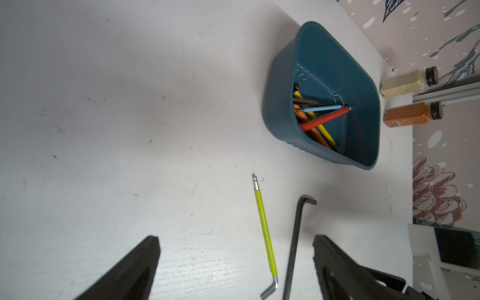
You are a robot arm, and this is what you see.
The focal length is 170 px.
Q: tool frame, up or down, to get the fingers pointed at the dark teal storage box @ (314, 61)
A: It's up in the gripper's frame.
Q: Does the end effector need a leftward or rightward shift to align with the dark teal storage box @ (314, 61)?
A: Confirmed: right.
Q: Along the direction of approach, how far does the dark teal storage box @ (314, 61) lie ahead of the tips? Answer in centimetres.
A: 25.1 cm ahead.
